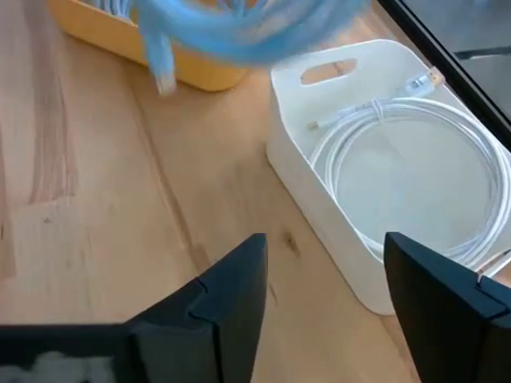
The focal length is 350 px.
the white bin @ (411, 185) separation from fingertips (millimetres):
230
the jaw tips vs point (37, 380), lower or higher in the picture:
higher
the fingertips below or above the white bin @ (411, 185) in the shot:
below
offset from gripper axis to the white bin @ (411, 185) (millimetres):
right 89 and down 51
